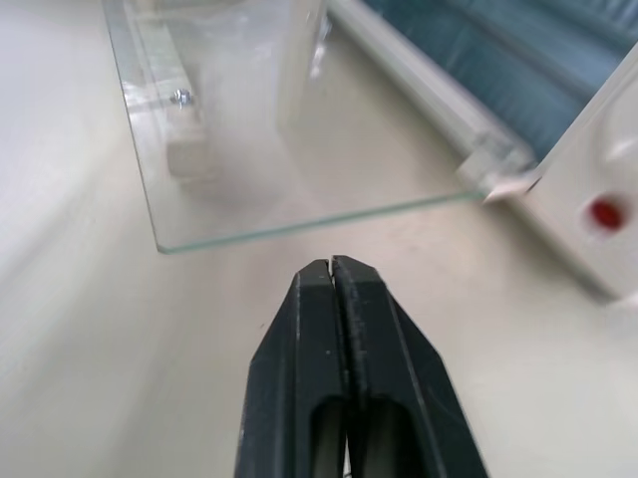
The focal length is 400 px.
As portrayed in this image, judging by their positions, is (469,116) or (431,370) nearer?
(431,370)

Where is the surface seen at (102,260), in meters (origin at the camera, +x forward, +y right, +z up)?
(0.168, -0.091, -0.010)

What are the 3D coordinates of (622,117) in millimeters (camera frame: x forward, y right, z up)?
(144, 114, 45)

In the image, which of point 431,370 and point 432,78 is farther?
point 432,78

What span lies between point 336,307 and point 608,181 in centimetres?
14.6

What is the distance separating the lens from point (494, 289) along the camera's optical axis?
0.621 feet

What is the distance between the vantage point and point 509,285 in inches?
7.57

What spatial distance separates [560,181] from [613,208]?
2.4 centimetres

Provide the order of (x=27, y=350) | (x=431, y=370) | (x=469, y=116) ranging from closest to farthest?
(x=431, y=370), (x=27, y=350), (x=469, y=116)

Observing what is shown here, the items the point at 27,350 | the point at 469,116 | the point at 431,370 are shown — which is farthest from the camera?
the point at 469,116

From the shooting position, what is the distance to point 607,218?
0.521 feet

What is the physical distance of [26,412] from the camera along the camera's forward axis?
0.126 meters

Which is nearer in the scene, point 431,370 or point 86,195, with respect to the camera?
point 431,370

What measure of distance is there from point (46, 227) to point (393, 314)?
0.173m

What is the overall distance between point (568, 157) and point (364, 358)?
157mm

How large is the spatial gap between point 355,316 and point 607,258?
14.9cm

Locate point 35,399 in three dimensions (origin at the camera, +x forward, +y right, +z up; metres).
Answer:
(0.129, -0.093, -0.054)

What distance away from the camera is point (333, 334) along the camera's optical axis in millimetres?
65

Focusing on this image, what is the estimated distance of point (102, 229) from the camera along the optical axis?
0.179 m

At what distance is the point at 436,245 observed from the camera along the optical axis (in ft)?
0.649

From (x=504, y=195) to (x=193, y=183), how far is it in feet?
0.496

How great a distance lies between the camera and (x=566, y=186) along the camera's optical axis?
17.1cm

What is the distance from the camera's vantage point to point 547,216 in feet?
0.587
